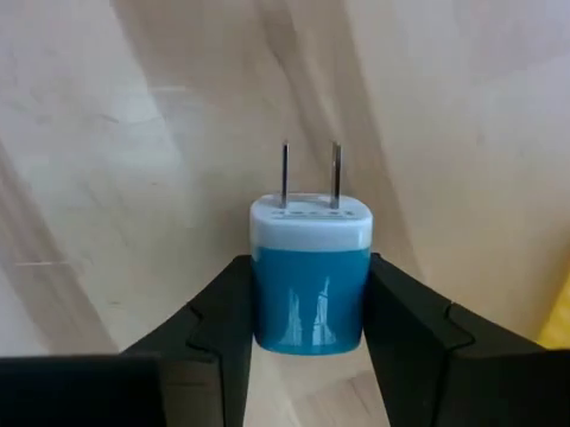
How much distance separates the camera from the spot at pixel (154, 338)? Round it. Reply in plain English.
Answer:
Its depth is about 6 centimeters.
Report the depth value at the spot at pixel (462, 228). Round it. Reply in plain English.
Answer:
Somewhere near 13 centimeters.
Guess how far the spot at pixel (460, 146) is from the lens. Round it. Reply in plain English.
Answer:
That's 12 centimeters.
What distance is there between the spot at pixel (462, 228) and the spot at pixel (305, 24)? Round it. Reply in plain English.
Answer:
Roughly 8 centimeters.
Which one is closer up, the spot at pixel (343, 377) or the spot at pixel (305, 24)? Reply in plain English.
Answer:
The spot at pixel (305, 24) is closest.
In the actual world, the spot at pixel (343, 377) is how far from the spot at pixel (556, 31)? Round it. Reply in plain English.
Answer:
About 13 centimeters, straight-line.
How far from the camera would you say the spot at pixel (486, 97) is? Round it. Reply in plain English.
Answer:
Estimated at 12 centimeters.
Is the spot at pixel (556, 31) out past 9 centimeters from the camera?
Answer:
Yes.
